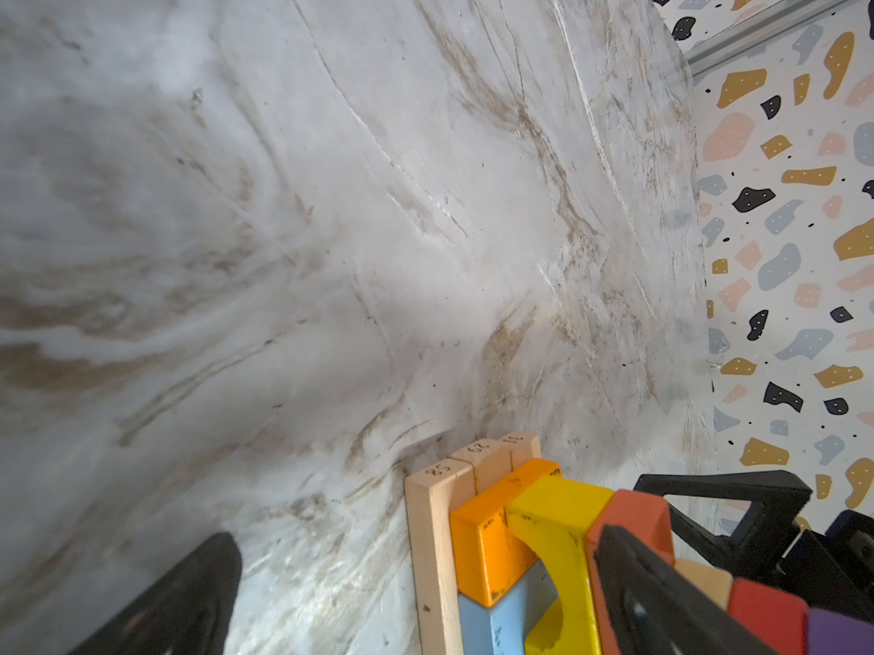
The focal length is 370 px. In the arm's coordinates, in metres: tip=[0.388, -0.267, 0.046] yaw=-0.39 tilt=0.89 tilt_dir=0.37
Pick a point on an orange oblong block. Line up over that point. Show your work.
Orange oblong block: pixel (496, 558)
Going straight down, the gripper lands at: (341, 519)
Offset right in the image ~ 0.044 m
Offset up in the image ~ -0.015 m
Image right, in the arm's axes = (cos(yaw), sin(yaw)) = (cos(-0.39), sin(-0.39)) = (0.925, -0.380)
Image up, in the arm's axes = (-sin(yaw), cos(yaw)) = (0.380, 0.925)
Move = offset right * image right + offset up * image up = 0.044 * (0.925, -0.380) + (-0.015) * (0.380, 0.925) = (0.035, -0.031) m
New position = tip + move = (0.388, -0.267) + (0.035, -0.031) = (0.423, -0.298) m
Length of the move = sqrt(0.035**2 + (-0.031)**2) = 0.047 m
Lined up already (within 0.02 m)? 0.047 >= 0.02, so no
